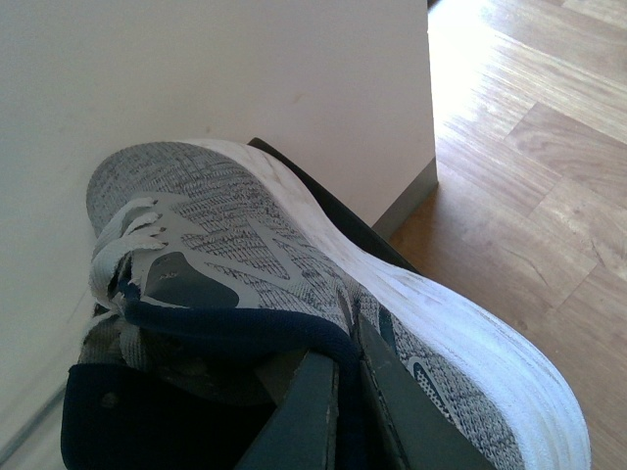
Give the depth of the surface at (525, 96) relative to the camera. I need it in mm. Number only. 854
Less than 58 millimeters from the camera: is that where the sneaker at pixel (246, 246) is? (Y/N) N.
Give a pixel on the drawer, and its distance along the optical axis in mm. No drawer in view.
